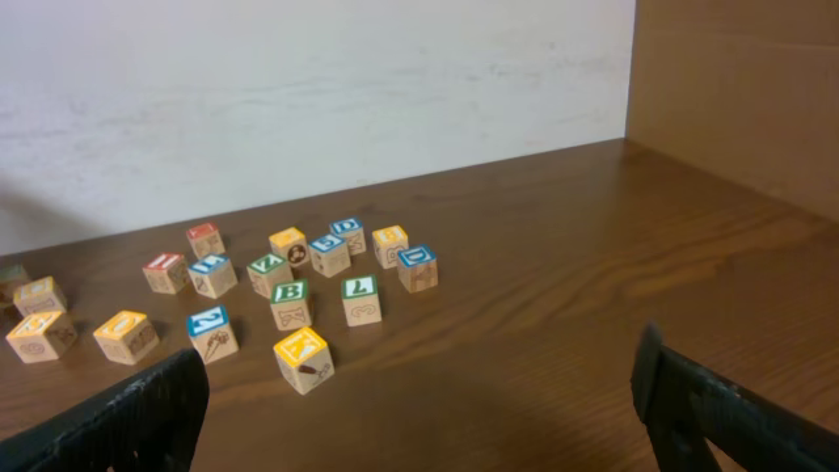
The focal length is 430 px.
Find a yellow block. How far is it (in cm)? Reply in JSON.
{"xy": [304, 342], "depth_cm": 31.0}
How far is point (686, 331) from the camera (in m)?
0.33
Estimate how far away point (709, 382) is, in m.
0.07
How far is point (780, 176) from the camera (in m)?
0.51
